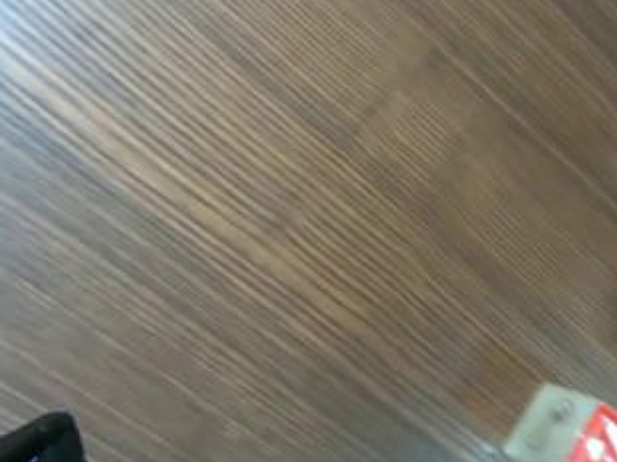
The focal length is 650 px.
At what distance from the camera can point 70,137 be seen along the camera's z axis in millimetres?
184

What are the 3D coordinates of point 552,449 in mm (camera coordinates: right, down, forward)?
(78, 70, 197)

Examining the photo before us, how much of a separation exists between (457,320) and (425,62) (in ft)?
0.285

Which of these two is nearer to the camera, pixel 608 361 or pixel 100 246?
pixel 100 246

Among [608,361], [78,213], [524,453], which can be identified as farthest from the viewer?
[608,361]

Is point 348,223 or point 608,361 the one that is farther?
point 608,361

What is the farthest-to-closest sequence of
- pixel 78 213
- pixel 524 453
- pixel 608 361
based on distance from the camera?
pixel 608 361 > pixel 524 453 > pixel 78 213

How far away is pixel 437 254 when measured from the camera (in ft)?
0.691

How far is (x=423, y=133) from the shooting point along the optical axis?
0.211 metres

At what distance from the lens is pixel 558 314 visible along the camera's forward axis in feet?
0.727

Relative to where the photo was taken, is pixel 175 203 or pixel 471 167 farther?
pixel 471 167

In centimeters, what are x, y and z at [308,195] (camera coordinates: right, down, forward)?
(0.1, -1.1, 20.0)

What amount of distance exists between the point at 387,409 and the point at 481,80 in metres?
0.115

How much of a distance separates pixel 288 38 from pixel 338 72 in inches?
0.72

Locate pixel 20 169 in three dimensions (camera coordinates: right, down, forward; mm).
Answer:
(-75, -16, 181)

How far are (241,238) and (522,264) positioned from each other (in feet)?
0.321

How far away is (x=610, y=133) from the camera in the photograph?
230mm

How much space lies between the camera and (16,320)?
7.10 inches

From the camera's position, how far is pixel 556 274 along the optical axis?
0.728 ft

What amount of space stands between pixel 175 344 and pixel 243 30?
3.71 inches

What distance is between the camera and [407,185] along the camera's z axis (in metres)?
0.209

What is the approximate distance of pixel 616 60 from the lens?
0.759 ft

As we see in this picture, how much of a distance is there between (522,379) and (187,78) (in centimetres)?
14.8
